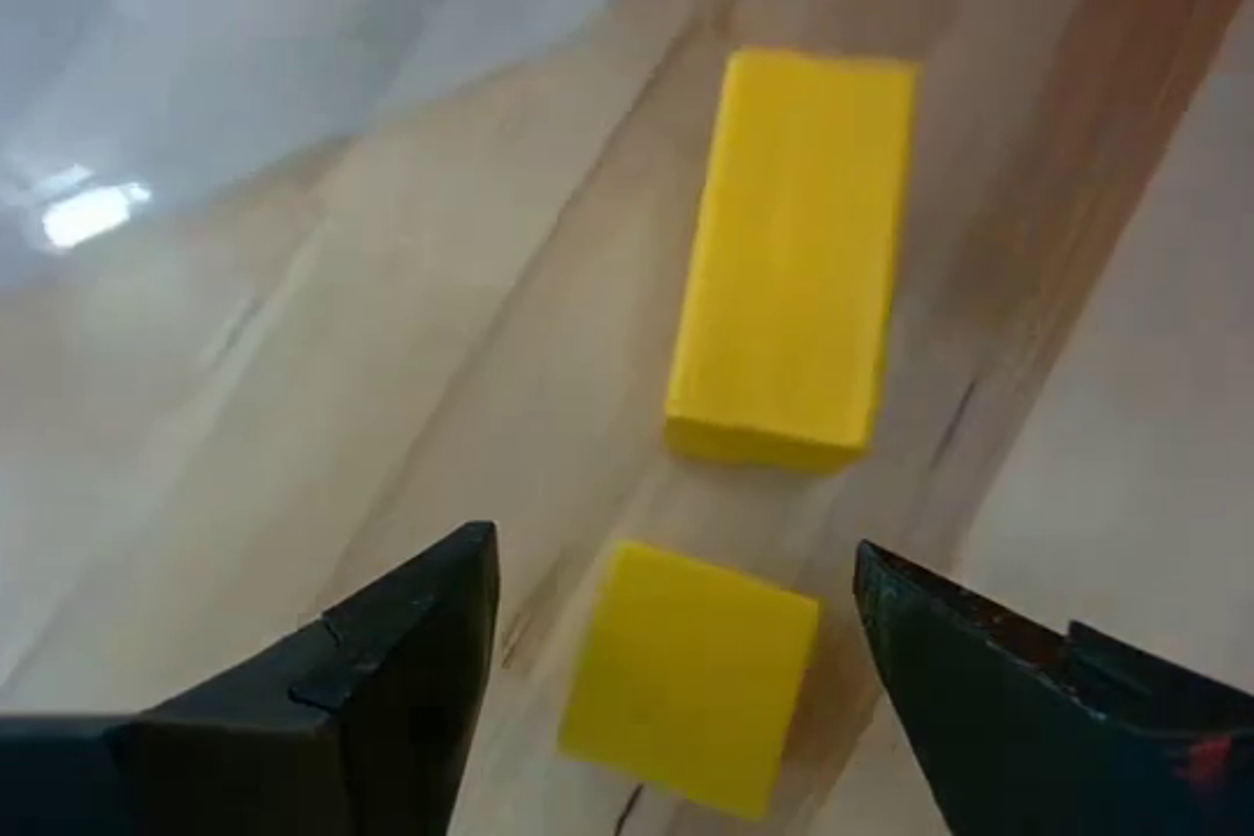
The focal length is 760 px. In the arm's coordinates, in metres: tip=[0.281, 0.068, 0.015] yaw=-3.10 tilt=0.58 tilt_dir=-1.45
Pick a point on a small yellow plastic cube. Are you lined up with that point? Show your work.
Small yellow plastic cube: at (688, 676)
Where the gripper would land: (670, 556)
Error right in the picture: about 0.001 m
Error up in the picture: about -0.016 m
Picture right, in the arm's axes = (cos(yaw), sin(yaw)) = (cos(-3.10), sin(-3.10)) = (-0.999, -0.042)
Picture up, in the arm's axes = (-sin(yaw), cos(yaw)) = (0.042, -0.999)
Move = error right * picture right + error up * picture up = 0.001 * (-0.999, -0.042) + (-0.016) * (0.042, -0.999) = (-0.002, 0.016) m
New position = tip + move = (0.281, 0.068) + (-0.002, 0.016) = (0.279, 0.084) m
Distance to move = sqrt((-0.002)^2 + 0.016^2) = 0.016 m
Lined up (within 0.02 m)? 0.016 < 0.02, so yes
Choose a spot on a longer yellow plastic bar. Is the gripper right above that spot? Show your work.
Longer yellow plastic bar: at (793, 251)
Where the gripper would land: (670, 556)
Error right in the picture: about 0.019 m
Error up in the picture: about 0.045 m
Picture right, in the arm's axes = (cos(yaw), sin(yaw)) = (cos(-3.10), sin(-3.10)) = (-0.999, -0.042)
Picture up, in the arm's axes = (-sin(yaw), cos(yaw)) = (0.042, -0.999)
Move = error right * picture right + error up * picture up = 0.019 * (-0.999, -0.042) + 0.045 * (0.042, -0.999) = (-0.017, -0.046) m
New position = tip + move = (0.281, 0.068) + (-0.017, -0.046) = (0.264, 0.022) m
Distance to move = sqrt((-0.017)^2 + (-0.046)^2) = 0.049 m
Lined up (within 0.02 m)? 0.049 >= 0.02, so no
